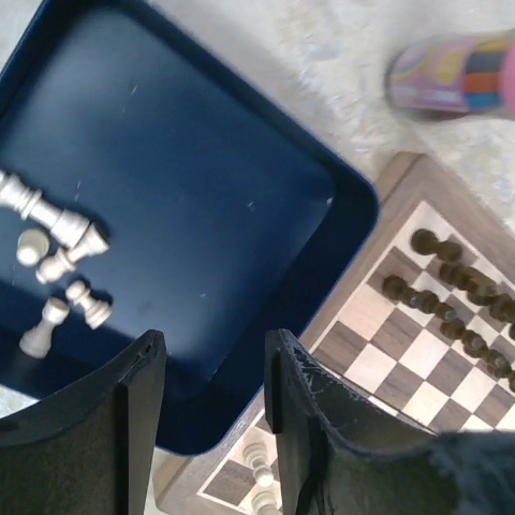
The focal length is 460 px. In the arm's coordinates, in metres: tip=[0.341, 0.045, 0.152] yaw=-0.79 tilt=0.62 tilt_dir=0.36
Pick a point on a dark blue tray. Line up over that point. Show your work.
Dark blue tray: pixel (119, 118)
Spot straight below the gripper: (166, 244)
Gap right in the image ≈ -0.023 m
Gap up in the image ≈ 0.071 m
Image right, in the arm's axes = (cos(yaw), sin(yaw)) = (cos(-0.79), sin(-0.79)) = (0.704, -0.710)
Image up, in the arm's axes = (-sin(yaw), cos(yaw)) = (0.710, 0.704)
Move = gap right × image right + gap up × image up = -0.023 × (0.704, -0.710) + 0.071 × (0.710, 0.704) = (0.034, 0.066) m
New position = tip + move = (0.341, 0.045) + (0.034, 0.066) = (0.375, 0.111) m
Distance to move = √(0.034² + 0.066²) = 0.074 m
Lined up before moving (within 0.02 m)? 0.074 ≥ 0.02, so no
